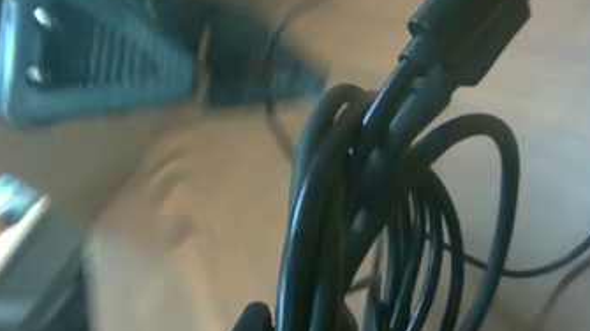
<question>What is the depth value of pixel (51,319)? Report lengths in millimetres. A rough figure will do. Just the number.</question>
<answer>2249</answer>
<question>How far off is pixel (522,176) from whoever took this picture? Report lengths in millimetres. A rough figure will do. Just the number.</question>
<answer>319</answer>
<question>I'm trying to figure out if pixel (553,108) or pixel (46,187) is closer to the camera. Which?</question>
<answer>pixel (553,108)</answer>
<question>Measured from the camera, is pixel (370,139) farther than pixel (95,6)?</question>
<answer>nope</answer>
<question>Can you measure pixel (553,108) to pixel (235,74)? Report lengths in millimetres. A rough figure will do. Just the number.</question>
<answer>184</answer>
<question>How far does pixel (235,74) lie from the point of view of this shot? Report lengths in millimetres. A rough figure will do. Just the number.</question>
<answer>296</answer>
